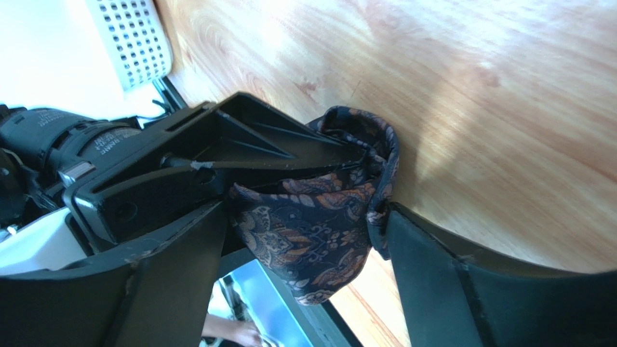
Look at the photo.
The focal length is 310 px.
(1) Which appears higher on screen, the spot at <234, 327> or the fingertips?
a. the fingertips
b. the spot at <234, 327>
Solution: a
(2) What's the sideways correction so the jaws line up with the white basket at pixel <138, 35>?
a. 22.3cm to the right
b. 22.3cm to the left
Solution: b
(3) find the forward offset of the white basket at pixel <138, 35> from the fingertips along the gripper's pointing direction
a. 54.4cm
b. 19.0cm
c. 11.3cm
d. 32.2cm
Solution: d
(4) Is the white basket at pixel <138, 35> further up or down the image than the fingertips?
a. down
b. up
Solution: b
